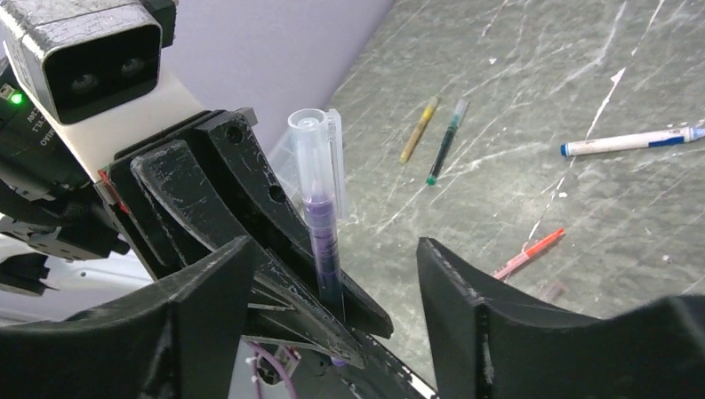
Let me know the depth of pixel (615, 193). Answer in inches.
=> 15.5 in.
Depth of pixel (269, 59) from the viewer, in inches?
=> 28.6 in.
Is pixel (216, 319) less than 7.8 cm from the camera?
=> No.
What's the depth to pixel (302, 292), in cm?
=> 16.4 cm.
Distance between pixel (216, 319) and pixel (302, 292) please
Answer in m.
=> 0.058 m.
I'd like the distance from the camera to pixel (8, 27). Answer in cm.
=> 12.4 cm.
